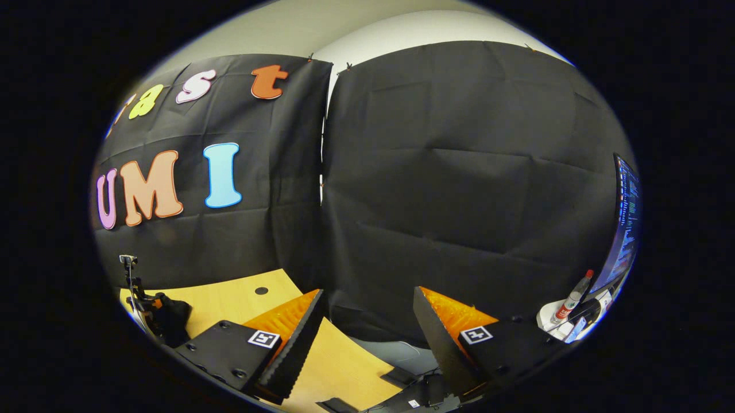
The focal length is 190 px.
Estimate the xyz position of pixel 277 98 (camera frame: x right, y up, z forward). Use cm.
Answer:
(-41.4, 69.8, 65.7)

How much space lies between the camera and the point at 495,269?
484 millimetres

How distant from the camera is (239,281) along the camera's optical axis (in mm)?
662

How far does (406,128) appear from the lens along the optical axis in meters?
0.599

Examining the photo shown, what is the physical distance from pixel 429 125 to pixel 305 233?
0.834 m

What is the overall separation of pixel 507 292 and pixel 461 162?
51.6 centimetres

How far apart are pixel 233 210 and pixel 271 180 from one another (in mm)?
231

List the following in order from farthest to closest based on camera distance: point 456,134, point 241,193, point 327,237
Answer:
1. point 327,237
2. point 241,193
3. point 456,134

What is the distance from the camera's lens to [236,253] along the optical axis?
2.305 feet

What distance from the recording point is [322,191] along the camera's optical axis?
3.187 ft

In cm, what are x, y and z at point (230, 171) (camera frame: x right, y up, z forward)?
(-54.9, 24.9, 61.9)

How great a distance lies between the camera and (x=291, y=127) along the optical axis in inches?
29.52

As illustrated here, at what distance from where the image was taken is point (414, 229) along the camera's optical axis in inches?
25.74

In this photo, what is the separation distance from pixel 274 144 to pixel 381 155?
49.0 centimetres

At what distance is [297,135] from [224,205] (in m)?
0.507

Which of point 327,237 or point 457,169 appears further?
point 327,237

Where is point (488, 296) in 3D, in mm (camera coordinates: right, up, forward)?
(436, -284, 504)

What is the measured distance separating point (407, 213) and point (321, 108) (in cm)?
79.0

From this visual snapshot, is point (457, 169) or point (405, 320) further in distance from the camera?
point (405, 320)

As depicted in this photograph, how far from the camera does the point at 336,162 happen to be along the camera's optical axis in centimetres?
87.0

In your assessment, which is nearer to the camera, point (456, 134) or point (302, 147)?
point (456, 134)

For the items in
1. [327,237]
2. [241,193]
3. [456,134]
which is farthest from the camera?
[327,237]

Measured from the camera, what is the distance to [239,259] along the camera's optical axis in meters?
0.718
